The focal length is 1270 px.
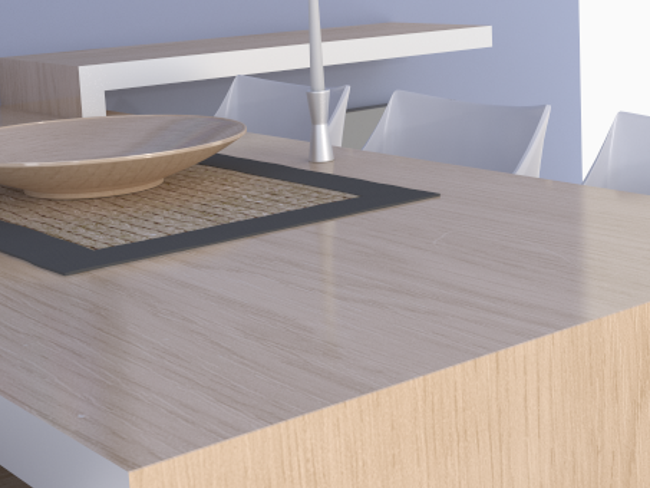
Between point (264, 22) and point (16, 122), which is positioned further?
point (264, 22)

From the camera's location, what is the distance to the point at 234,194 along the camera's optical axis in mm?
1943

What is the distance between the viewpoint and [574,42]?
4.53m

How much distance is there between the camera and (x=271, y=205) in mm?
1847

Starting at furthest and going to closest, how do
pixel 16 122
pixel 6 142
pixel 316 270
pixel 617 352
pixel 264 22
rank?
pixel 264 22 > pixel 16 122 > pixel 6 142 > pixel 316 270 > pixel 617 352

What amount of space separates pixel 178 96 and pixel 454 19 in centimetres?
106

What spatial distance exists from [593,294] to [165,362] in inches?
17.5

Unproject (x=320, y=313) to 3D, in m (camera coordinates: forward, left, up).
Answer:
(1.31, 0.00, -0.07)

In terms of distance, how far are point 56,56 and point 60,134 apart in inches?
40.5

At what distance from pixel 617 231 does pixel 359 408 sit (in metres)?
0.63

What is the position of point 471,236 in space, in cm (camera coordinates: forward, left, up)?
(160, -18, 1)

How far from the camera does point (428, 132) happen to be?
2.54 metres

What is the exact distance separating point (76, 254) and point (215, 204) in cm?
31

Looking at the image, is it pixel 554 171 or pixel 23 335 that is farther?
pixel 554 171

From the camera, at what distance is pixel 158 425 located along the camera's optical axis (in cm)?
103

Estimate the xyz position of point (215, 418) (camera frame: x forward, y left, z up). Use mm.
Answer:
(1038, 86, -138)

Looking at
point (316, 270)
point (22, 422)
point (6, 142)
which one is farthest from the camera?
point (6, 142)

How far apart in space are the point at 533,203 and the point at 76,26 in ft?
6.33

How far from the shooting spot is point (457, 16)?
4.17 meters

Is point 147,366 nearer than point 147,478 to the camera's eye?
No

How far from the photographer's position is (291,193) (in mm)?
1933

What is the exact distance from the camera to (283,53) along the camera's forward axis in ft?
10.6

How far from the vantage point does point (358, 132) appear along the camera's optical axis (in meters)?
3.89
